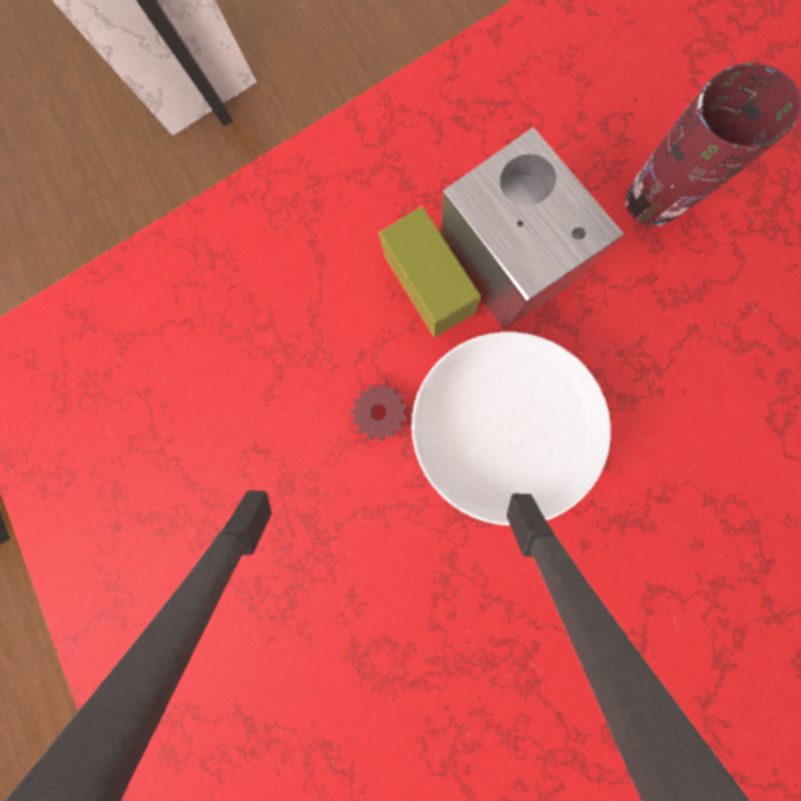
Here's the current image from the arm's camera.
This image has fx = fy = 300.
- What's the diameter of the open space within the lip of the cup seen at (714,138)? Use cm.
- about 4.6 centimeters
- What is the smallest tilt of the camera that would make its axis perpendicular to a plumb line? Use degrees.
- about 83°
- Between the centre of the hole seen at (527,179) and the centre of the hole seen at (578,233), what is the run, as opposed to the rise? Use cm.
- about 4.5 centimeters
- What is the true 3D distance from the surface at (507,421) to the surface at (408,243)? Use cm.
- about 14.3 centimeters
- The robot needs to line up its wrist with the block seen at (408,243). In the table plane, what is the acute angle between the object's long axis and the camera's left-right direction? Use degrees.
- about 60°
